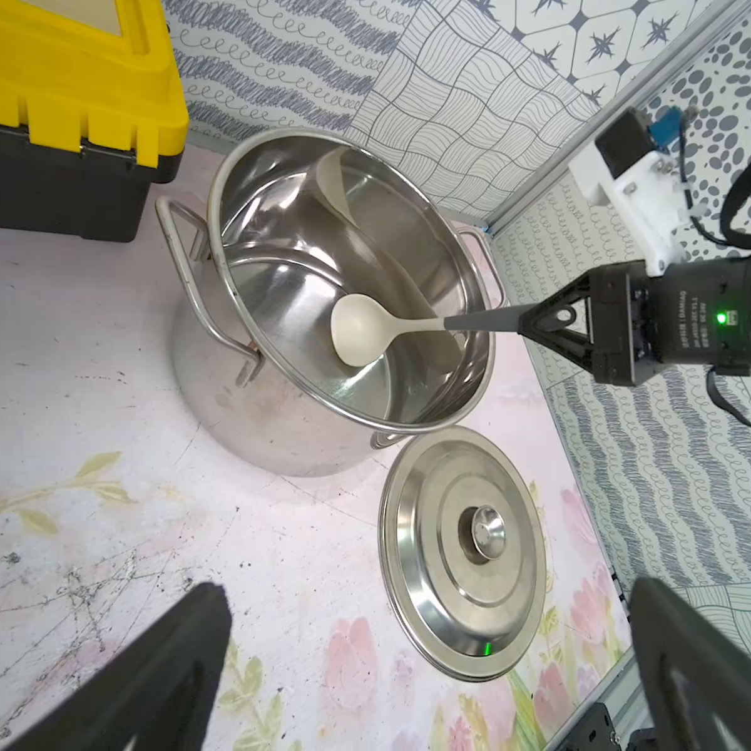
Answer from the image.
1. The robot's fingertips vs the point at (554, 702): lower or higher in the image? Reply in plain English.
In the image, the robot's fingertips appear higher than the point at (554, 702).
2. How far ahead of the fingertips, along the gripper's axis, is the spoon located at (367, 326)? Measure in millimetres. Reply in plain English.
The approach depth from the fingertips to the spoon located at (367, 326) is about 403 millimetres.
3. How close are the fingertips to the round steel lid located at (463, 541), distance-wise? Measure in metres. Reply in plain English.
The gap from the gripper tips to the round steel lid located at (463, 541) is around 0.420 metres.
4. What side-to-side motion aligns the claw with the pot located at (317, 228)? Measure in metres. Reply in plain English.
Measured left/right from the fingertips, the pot located at (317, 228) sits 0.123 metres left.
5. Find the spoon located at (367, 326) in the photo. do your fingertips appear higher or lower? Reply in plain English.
The fingertips are lower in the photo.
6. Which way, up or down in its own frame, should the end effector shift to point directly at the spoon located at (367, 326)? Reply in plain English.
In the gripper's frame, the vertical direction toward the spoon located at (367, 326) is down.
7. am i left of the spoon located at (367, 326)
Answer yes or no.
no
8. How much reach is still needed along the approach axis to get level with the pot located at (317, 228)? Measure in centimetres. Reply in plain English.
Along the gripper's pointing direction, the pot located at (317, 228) lies ahead of the fingertips by 42.4 centimetres.
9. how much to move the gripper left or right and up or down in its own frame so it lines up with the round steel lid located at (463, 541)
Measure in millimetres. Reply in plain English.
The in-plane displacement from the gripper axis to the round steel lid located at (463, 541) amounts to 42 millimetres right and 303 millimetres down.
